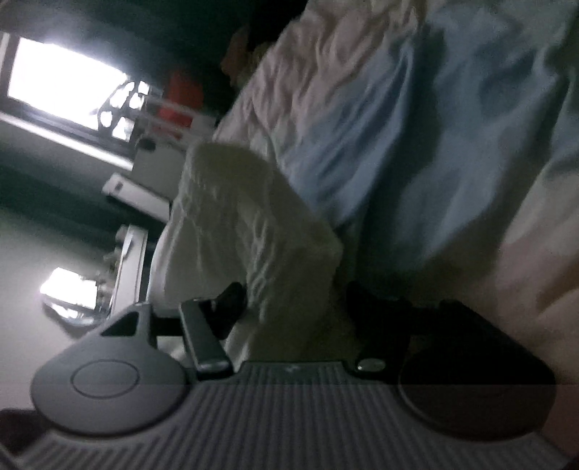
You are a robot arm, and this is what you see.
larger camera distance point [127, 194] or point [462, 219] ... point [127, 194]
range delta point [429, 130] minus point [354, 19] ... -0.122 metres
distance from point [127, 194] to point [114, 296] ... 0.686 metres
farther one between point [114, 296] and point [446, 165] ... point [114, 296]
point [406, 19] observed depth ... 0.223 metres
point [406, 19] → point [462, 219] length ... 0.258 metres
